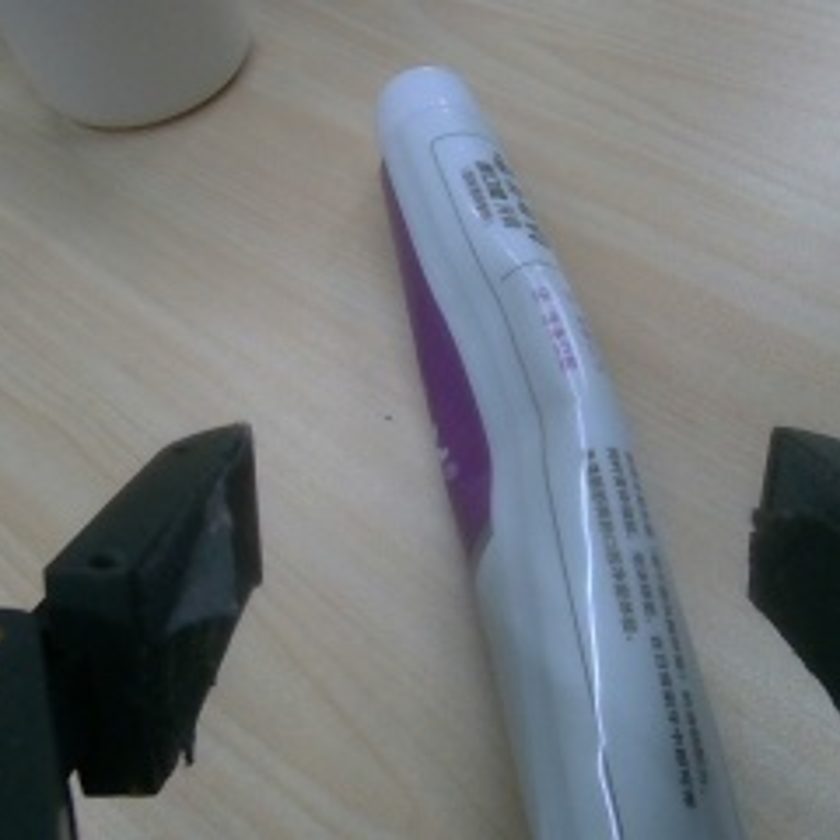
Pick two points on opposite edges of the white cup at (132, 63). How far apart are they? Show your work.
True span ≈ 6.2 cm
Endpoints: (22, 63), (239, 63)
Apparent span = 239 - 22 = 217 px
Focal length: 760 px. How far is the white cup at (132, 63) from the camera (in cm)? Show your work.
Depth = focal length × true span / apparent span = 760 × 6.2 / 217 = 21.7 cm
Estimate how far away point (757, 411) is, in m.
0.160
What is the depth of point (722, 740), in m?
0.127
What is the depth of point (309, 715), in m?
0.136
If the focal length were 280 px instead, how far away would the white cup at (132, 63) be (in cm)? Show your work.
Depth = focal length × true span / apparent span = 280 × 6.2 / 217 = 8.0 cm
